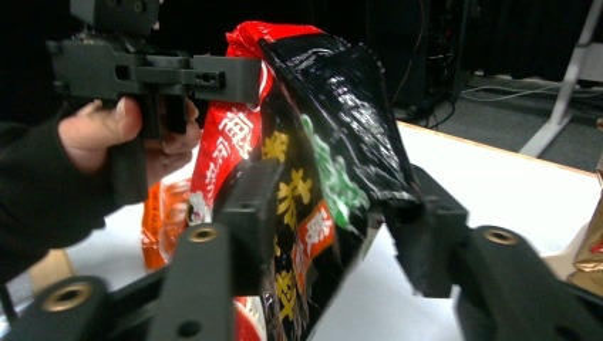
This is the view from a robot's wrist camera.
Which object lies further away from the lens, the surface at column 189, row 64 or the surface at column 24, row 37? Answer in a sentence.

The surface at column 24, row 37 is the more distant one.

Camera distance of the surface at column 502, row 95? Give it in cm. Answer in a sentence.

I'd estimate 177.1 cm.

So how far away from us is the surface at column 470, row 196 in this picture? Give it in cm. Tell me briefly.

Maybe 37.4 cm.

